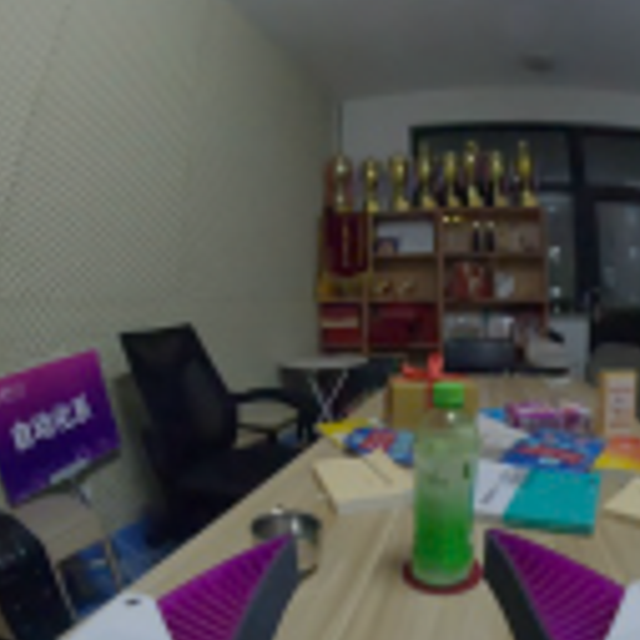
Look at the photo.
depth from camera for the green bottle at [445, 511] About 0.38 m
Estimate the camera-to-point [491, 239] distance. About 3.23 m
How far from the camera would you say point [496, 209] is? About 3.16 m
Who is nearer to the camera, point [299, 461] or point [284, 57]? Point [299, 461]
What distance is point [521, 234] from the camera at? About 3.17 m
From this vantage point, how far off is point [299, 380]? About 3.11 m
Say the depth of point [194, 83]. About 2.08 m
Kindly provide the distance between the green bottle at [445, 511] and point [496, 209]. About 3.22 m
